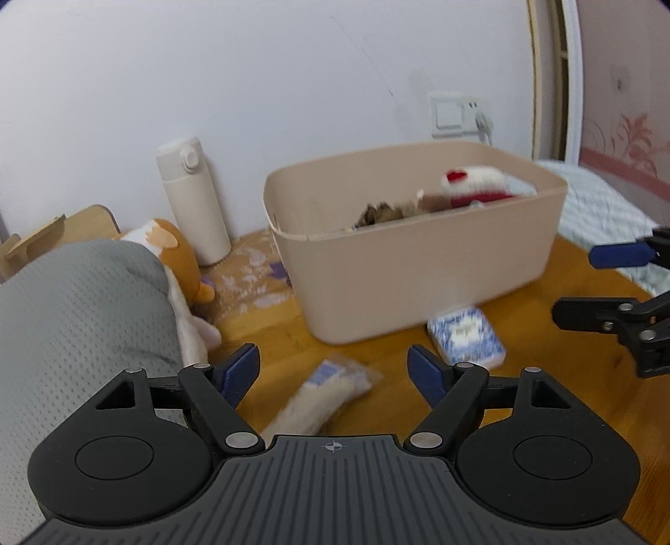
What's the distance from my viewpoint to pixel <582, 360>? I'd estimate 0.212 m.
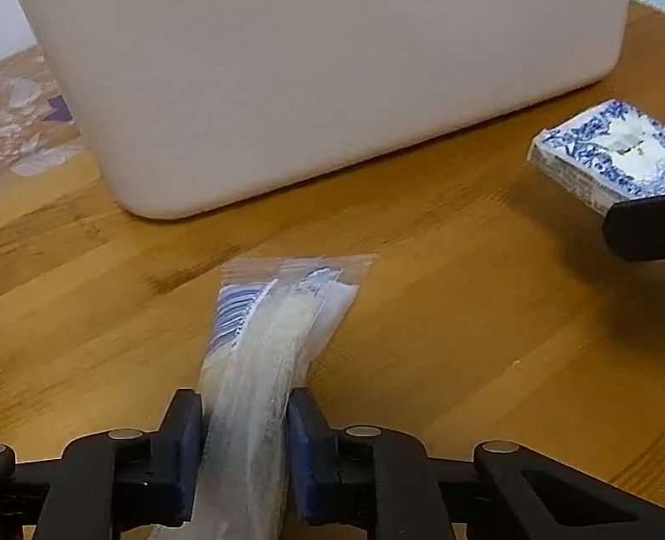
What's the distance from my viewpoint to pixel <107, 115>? I'd estimate 0.210 m.
